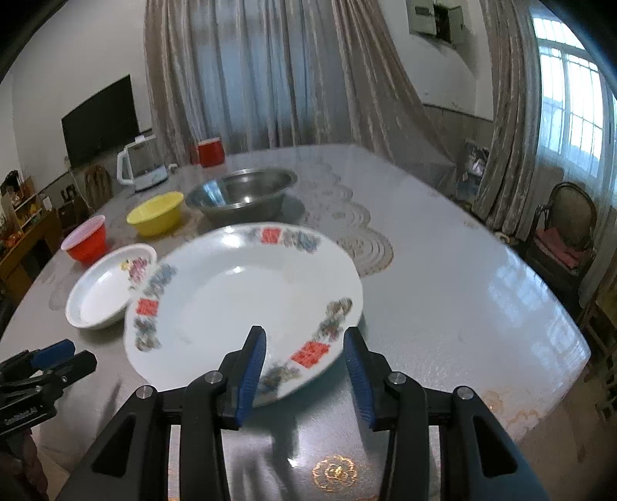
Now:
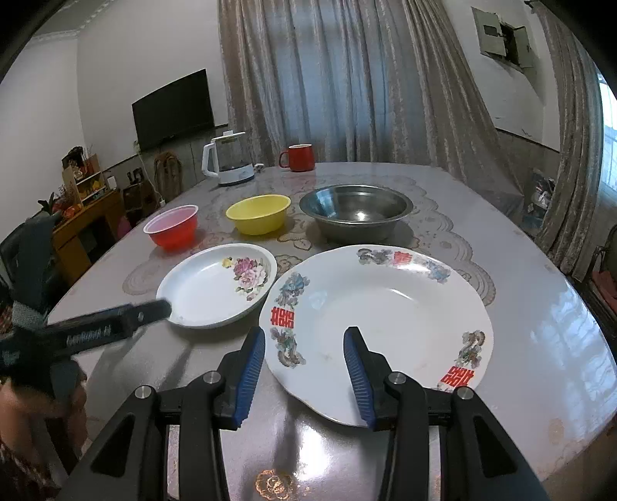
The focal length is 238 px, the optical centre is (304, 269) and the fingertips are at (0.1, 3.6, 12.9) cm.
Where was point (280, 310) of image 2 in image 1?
[145, 301]
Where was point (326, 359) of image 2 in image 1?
[187, 343]
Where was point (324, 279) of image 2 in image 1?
[191, 266]
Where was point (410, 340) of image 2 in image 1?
[277, 316]
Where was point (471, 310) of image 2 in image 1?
[344, 277]
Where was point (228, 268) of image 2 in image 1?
[125, 270]
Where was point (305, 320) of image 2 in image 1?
[170, 307]
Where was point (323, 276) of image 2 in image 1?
[190, 263]
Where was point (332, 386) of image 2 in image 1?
[192, 368]
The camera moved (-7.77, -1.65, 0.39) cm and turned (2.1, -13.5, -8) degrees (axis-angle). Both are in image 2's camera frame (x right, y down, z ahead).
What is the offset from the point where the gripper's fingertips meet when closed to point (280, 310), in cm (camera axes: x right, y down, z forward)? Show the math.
Match in image 1: (145, 301)
Lens distortion: too large to triangulate
Estimated depth ≈ 19.5 cm
Right of the camera = (x - centre x) × depth / focal length = (280 - 304) × 19.5 / 238 = -2.0 cm
Down from the camera = (y - centre y) × depth / focal length = (310 - 269) × 19.5 / 238 = 3.4 cm
Offset = (right, down, depth) - fingertips = (-2.0, 3.4, 19.5) - (0.1, 3.6, 12.9) = (-2.1, -0.2, 6.6) cm
Between the fingers? no
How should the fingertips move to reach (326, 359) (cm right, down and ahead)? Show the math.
Match in image 1: (187, 343)
Lens distortion: too large to triangulate
Estimated depth ≈ 17.4 cm
Right of the camera ≈ 1.7 cm
Down from the camera ≈ 7.0 cm
Offset = (right, down, depth) - fingertips = (1.7, 7.0, 17.4) - (0.1, 3.6, 12.9) = (1.6, 3.4, 4.5) cm
Between the fingers? no
